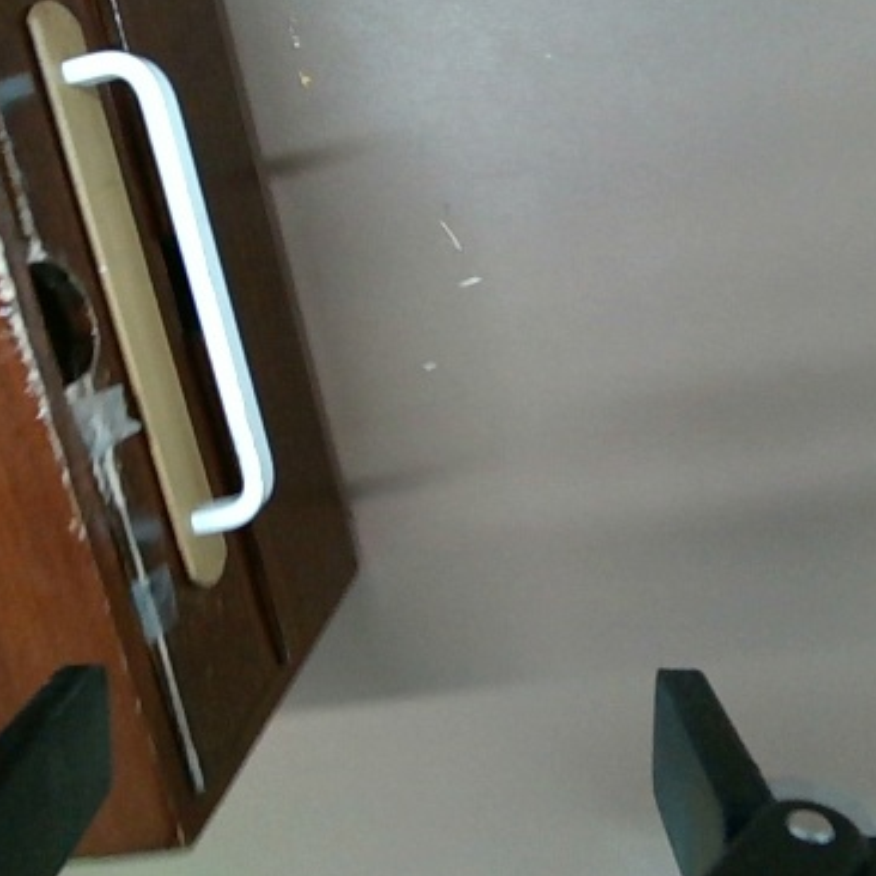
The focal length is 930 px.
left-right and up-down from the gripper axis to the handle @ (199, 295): Left by 70 mm and up by 64 mm.
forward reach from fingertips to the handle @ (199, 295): 148 mm.
